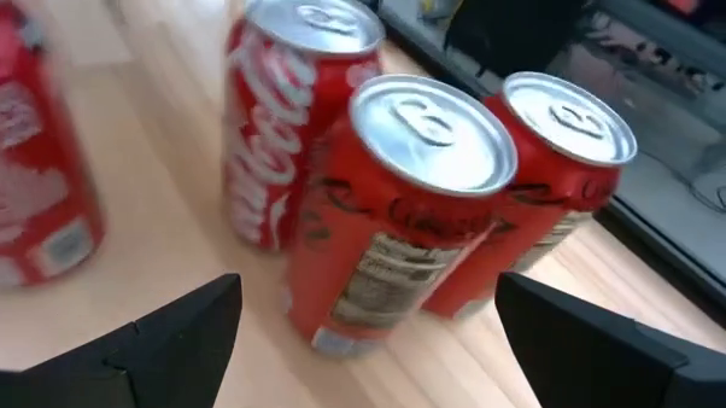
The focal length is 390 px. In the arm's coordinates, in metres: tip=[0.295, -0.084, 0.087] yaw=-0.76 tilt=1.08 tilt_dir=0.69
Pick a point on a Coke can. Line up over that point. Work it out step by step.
Coke can: at (28, 219)
Where the gripper would land: (313, 395)
Offset right in the image ≈ -0.123 m
Offset up in the image ≈ 0.040 m
Image right, in the arm's axes = (cos(yaw), sin(yaw)) = (cos(-0.76), sin(-0.76)) = (0.725, -0.689)
Image up, in the arm's axes = (-sin(yaw), cos(yaw)) = (0.689, 0.725)
Move = offset right * image right + offset up * image up = -0.123 * (0.725, -0.689) + 0.040 * (0.689, 0.725) = (-0.062, 0.114) m
New position = tip + move = (0.295, -0.084) + (-0.062, 0.114) = (0.233, 0.030) m
Length of the move = sqrt((-0.062)^2 + 0.114^2) = 0.130 m
Lined up before the move (within 0.02 m)? 0.130 >= 0.02, so no
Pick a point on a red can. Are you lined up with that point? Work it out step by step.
Red can: at (574, 139)
Where the gripper would land: (313, 395)
Offset right in the image ≈ 0.077 m
Offset up in the image ≈ 0.060 m
Image right, in the arm's axes = (cos(yaw), sin(yaw)) = (cos(-0.76), sin(-0.76)) = (0.725, -0.689)
Image up, in the arm's axes = (-sin(yaw), cos(yaw)) = (0.689, 0.725)
Move = offset right * image right + offset up * image up = 0.077 * (0.725, -0.689) + 0.060 * (0.689, 0.725) = (0.097, -0.010) m
New position = tip + move = (0.295, -0.084) + (0.097, -0.010) = (0.392, -0.094) m
Length of the move = sqrt(0.097^2 + (-0.010)^2) = 0.098 m
Lined up (within 0.02 m)? 0.098 >= 0.02, so no
